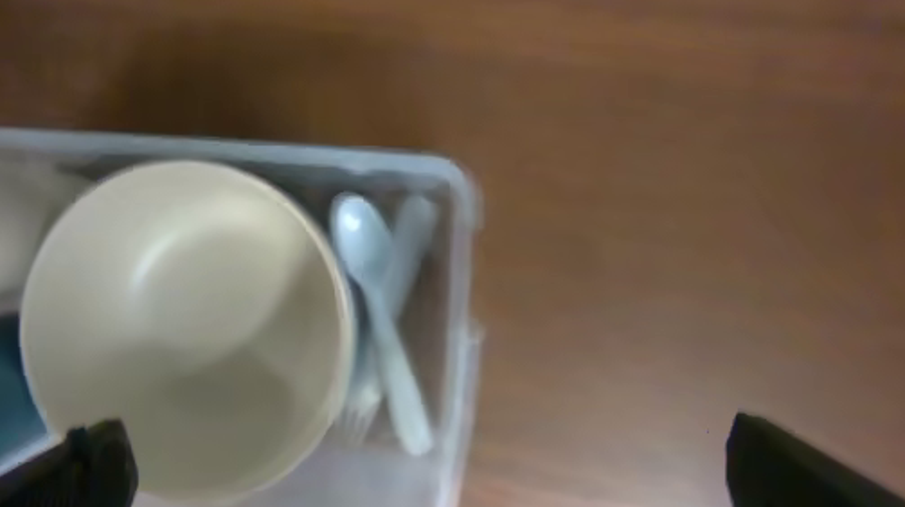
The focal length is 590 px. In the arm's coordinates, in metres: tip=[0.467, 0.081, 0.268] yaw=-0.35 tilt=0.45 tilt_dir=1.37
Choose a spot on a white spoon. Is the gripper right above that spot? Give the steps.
White spoon: at (376, 302)
Spot straight below the gripper: (448, 298)
Gap right in the picture ≈ -0.044 m
Gap up in the picture ≈ -0.001 m
Picture right, in the arm's axes = (cos(yaw), sin(yaw)) = (cos(-0.35), sin(-0.35)) = (0.939, -0.343)
Picture up, in the arm's axes = (-sin(yaw), cos(yaw)) = (0.343, 0.939)
Move = gap right × picture right + gap up × picture up = -0.044 × (0.939, -0.343) + (-0.001) × (0.343, 0.939) = (-0.042, 0.014) m
Goal = tip + move = (0.467, 0.081) + (-0.042, 0.014) = (0.425, 0.095) m
Distance to move = √((-0.042)² + 0.014²) = 0.044 m
Lined up (within 0.02 m)? 0.044 ≥ 0.02, so no
